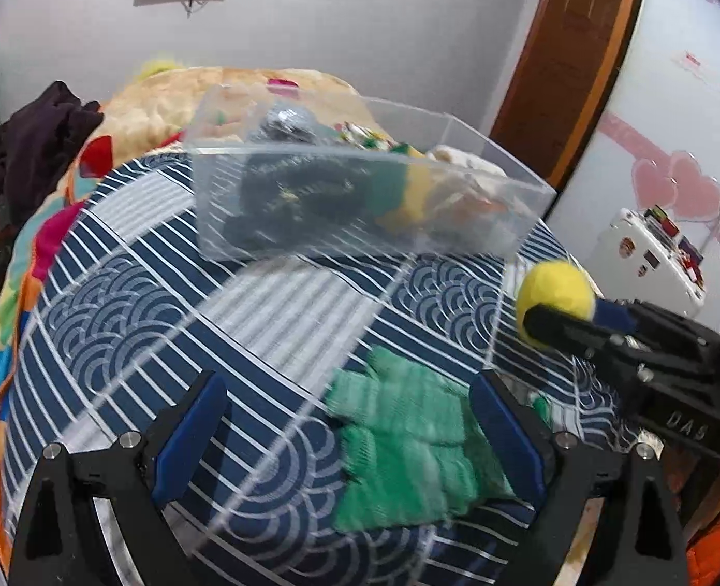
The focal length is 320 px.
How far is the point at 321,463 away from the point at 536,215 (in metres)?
0.233

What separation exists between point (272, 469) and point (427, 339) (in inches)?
4.20

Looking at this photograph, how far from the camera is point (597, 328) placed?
10.9cm

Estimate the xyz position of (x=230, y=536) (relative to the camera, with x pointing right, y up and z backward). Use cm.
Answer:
(-4.5, -8.8, -8.2)

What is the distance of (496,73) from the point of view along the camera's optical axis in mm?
1694

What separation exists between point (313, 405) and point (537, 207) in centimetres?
21.6

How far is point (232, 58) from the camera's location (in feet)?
3.469

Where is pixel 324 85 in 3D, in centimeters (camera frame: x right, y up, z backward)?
(-9.0, 54.7, -71.2)

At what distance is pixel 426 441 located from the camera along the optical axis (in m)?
0.109

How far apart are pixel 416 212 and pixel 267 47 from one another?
1.470 m

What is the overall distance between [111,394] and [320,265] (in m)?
0.138

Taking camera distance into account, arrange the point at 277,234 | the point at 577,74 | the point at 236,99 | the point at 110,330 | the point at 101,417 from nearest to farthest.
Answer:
the point at 101,417, the point at 110,330, the point at 277,234, the point at 236,99, the point at 577,74

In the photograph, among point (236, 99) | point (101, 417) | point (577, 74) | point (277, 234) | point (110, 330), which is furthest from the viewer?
point (577, 74)

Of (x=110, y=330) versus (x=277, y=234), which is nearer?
(x=110, y=330)

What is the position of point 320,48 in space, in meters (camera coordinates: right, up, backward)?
(-0.182, 1.181, -1.202)

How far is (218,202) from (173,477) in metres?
0.126

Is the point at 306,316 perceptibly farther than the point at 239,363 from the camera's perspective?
Yes

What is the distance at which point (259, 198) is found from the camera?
0.489 feet

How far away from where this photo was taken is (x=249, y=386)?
130mm

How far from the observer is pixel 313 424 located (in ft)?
0.410

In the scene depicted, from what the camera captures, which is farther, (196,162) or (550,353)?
(550,353)

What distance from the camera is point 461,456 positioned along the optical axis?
107 millimetres

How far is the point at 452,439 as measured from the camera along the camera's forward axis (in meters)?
0.109
